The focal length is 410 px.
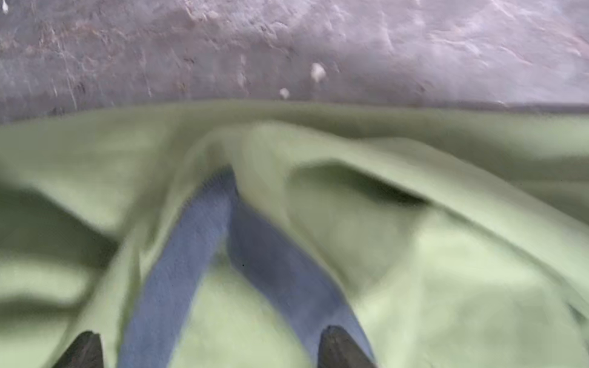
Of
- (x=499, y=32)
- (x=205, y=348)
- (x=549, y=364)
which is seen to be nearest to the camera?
(x=205, y=348)

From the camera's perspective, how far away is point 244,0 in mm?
162

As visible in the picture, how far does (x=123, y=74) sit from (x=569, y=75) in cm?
19.0

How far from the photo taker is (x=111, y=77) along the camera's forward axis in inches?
6.12

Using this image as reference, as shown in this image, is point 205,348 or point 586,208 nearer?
point 205,348

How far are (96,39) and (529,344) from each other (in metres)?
0.189

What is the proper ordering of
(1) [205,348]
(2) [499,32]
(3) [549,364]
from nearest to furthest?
(1) [205,348] < (3) [549,364] < (2) [499,32]

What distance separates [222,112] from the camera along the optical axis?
165 millimetres

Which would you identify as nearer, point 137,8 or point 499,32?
point 137,8

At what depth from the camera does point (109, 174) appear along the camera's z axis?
0.145m

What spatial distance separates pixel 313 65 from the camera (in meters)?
0.173

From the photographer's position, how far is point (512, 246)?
0.153m

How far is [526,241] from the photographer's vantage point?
5.79 inches

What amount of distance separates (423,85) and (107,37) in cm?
13.5

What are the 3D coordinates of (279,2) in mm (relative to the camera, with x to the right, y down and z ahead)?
(-7, -71, 165)

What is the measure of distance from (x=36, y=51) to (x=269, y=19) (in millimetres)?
99

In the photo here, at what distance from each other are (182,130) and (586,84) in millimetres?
174

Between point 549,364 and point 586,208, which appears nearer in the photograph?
point 549,364

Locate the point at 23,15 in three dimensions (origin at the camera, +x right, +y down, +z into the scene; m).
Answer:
(-0.111, -0.065, 0.143)

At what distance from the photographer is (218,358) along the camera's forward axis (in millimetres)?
143

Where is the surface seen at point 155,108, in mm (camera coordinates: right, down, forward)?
(-59, -30, 161)

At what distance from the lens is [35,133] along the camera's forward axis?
5.83 inches
